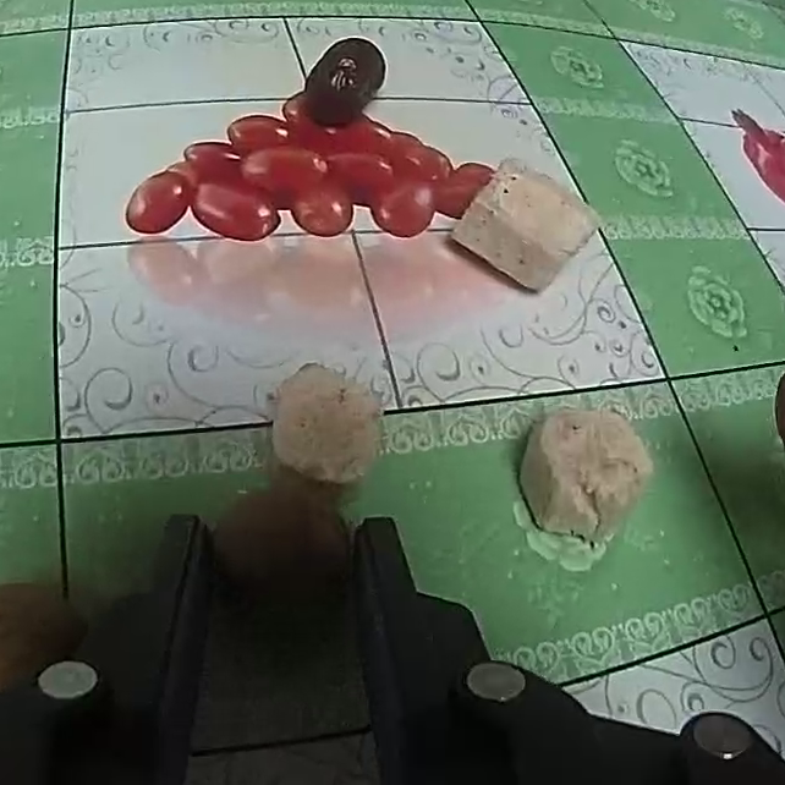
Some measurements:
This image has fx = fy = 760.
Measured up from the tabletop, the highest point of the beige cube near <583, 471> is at 16 mm.
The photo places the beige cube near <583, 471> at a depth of 128 mm.
